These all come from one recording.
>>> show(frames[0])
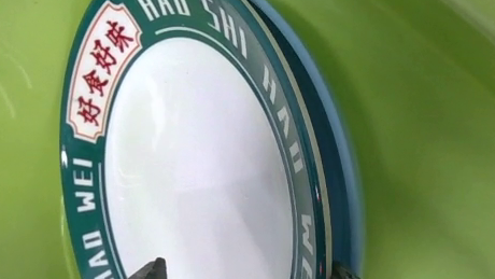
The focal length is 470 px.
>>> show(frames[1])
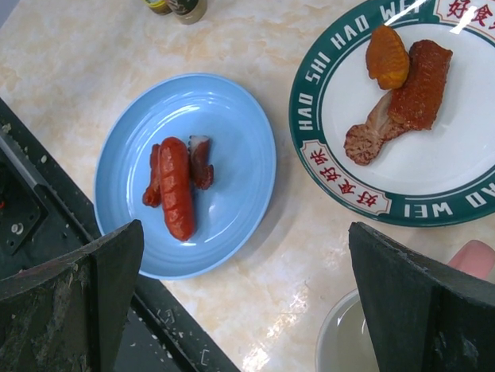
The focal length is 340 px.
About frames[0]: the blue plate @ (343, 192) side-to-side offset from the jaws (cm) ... right by 3.1
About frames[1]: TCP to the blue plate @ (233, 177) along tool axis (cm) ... 13.2
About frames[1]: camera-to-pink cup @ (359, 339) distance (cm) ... 21.0
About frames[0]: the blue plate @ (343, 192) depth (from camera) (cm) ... 14.7
